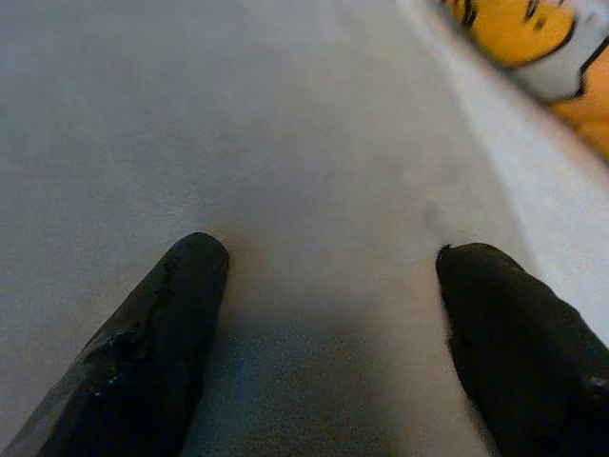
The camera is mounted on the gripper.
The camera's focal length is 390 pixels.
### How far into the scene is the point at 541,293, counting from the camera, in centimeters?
7.2 cm

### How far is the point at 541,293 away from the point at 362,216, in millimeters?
56 mm

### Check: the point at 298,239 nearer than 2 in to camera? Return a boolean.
false

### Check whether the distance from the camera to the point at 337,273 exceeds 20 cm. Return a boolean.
false

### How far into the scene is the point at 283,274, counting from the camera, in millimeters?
107 mm

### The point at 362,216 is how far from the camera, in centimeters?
11.9 cm

